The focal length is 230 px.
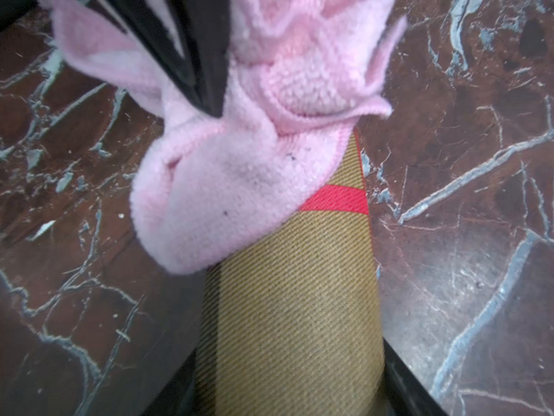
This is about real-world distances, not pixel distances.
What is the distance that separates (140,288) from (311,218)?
0.102 metres

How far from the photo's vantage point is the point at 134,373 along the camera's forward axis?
0.115 m

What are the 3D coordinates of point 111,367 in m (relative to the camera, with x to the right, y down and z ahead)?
(-0.079, 0.072, 0.117)

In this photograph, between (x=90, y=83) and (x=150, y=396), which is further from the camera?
(x=90, y=83)

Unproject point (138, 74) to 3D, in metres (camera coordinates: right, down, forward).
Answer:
(-0.056, -0.051, 0.099)

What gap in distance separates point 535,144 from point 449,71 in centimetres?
5.9

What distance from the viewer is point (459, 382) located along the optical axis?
0.303 feet

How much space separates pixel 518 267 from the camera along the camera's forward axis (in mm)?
100

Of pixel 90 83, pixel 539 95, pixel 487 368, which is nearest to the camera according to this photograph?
pixel 487 368

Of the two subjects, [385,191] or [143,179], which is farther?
[385,191]

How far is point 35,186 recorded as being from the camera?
0.155m

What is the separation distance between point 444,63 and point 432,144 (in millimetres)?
53

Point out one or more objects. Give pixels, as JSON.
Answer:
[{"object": "eyeglass case", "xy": [293, 306]}, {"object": "bunched pink cloth", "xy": [233, 188]}]

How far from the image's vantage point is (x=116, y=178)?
0.147 m

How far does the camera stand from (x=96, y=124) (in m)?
0.162

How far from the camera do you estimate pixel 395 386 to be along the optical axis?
6.7cm

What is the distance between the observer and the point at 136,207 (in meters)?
0.082

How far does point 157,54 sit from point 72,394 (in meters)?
0.146
